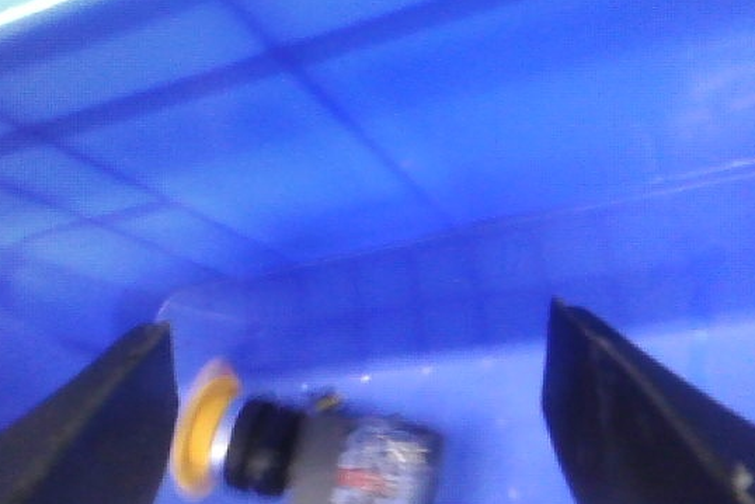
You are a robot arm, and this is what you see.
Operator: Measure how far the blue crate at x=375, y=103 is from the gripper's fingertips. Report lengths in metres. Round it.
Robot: 0.07 meters.
